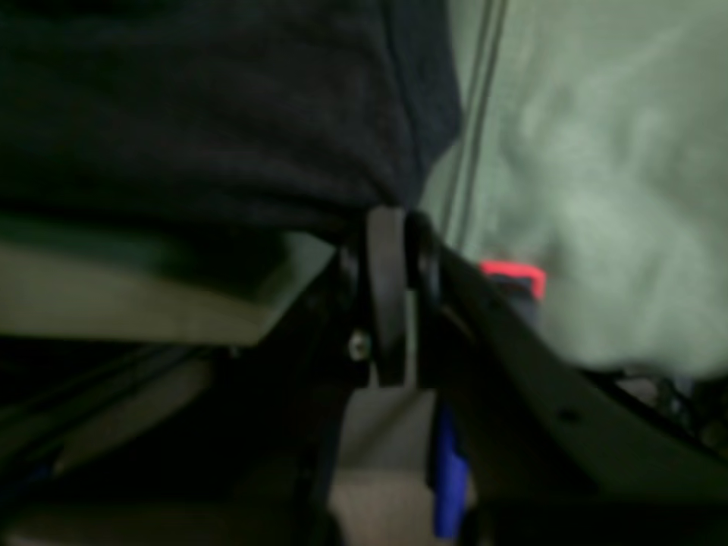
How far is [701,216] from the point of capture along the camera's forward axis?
0.18m

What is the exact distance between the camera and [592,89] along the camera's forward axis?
0.17 metres

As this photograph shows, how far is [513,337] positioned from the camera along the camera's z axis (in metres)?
0.07

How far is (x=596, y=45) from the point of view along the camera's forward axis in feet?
0.56

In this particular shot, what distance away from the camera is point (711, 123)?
172 millimetres

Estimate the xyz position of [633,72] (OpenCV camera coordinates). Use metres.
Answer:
(0.119, -0.088, 0.171)

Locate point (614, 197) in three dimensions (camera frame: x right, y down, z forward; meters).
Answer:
(0.113, -0.034, 0.176)

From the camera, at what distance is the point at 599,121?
0.17 meters

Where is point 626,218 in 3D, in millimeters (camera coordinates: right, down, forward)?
(119, -24, 176)

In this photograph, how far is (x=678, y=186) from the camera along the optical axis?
0.17m

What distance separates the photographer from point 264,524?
38mm

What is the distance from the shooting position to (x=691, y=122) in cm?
17.2
